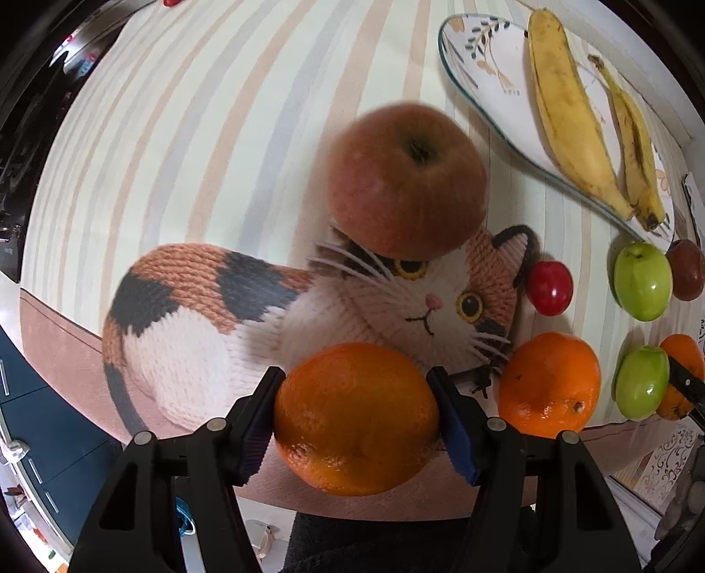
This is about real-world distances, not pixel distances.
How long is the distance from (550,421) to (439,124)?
0.13 m

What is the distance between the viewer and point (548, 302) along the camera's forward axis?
0.11 metres

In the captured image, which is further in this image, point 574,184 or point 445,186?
point 574,184

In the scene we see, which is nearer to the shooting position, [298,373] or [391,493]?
[298,373]

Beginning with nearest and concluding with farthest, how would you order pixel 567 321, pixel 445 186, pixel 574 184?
pixel 445 186 < pixel 574 184 < pixel 567 321

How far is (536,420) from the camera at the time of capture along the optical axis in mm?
94

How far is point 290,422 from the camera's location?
0.08 meters

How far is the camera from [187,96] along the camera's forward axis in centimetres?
12.1

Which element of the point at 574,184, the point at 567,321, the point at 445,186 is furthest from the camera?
the point at 567,321

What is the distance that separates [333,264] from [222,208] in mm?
67

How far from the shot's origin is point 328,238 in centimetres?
12.7

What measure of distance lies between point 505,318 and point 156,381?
0.21 metres

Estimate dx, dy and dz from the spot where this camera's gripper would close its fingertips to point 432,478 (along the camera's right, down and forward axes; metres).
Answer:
(0.048, 0.074, 0.002)

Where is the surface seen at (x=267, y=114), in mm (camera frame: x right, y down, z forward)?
(-50, -106, 124)

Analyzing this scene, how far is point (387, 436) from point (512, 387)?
73 mm

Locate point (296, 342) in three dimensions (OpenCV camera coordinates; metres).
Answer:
(-0.028, 0.021, 0.128)

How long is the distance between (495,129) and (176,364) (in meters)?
0.22

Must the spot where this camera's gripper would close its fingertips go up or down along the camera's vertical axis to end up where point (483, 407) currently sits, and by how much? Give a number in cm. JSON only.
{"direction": "down", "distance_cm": 2.6}

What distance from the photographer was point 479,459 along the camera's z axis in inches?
2.38

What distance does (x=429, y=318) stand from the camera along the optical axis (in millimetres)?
128

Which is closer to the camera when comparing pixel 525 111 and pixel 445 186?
pixel 445 186

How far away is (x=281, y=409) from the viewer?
8.7 cm

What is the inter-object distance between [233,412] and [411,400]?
0.198 ft

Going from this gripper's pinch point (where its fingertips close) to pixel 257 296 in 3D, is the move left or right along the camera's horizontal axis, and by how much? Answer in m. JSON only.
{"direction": "left", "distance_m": 0.047}

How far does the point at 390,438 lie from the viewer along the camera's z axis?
77mm

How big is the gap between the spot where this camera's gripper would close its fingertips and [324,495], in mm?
87

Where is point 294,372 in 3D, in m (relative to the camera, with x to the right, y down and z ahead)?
(-0.022, 0.027, 0.094)
